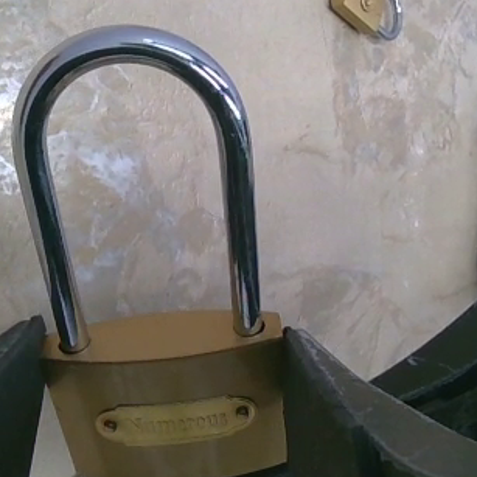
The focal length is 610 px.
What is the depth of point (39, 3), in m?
0.193
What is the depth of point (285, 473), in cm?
16.4
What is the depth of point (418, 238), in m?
0.366
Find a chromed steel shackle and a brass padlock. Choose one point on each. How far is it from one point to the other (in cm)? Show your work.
Chromed steel shackle: at (126, 44), depth ≈ 10.4 cm
Brass padlock: at (167, 398), depth ≈ 13.6 cm
Offset across the image ≈ 6.9 cm
Depth offset = 13.6 − 10.4 = 3.2 cm
Distance = √(offset across the image² + depth offset²) = √(6.9² + 3.2²) = 7.6 cm
